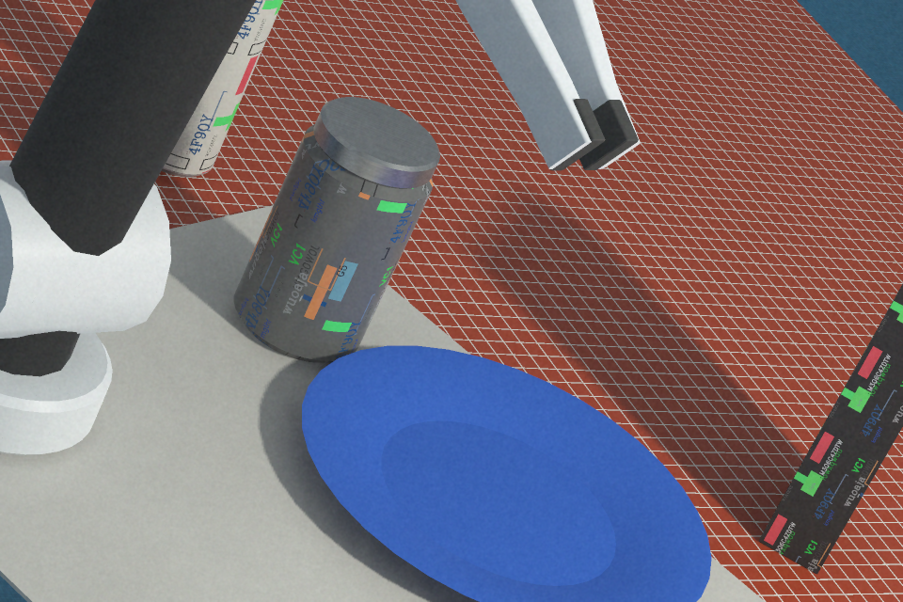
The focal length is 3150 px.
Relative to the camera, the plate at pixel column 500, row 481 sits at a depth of 1.7 meters.
